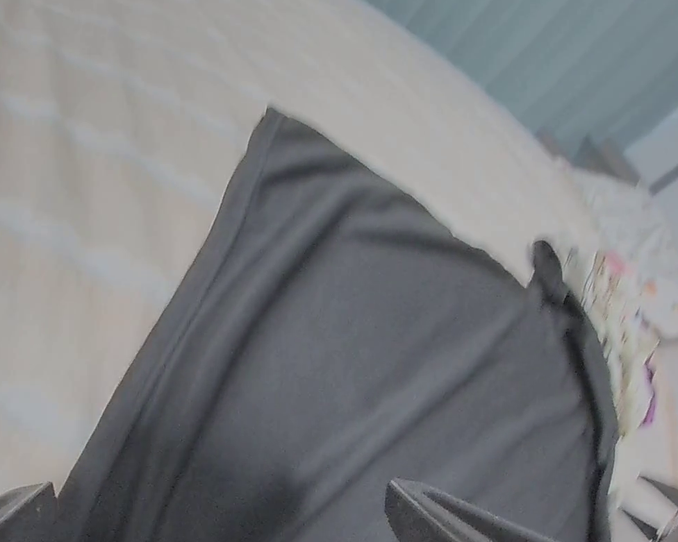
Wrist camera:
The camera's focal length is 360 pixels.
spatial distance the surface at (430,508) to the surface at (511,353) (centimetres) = 31
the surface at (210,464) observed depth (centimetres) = 13
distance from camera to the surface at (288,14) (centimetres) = 51
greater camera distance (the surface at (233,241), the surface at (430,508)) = surface at (233,241)
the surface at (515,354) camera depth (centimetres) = 35
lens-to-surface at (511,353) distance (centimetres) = 34
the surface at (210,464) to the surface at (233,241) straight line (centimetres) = 12
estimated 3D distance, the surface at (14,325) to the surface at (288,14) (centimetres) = 59
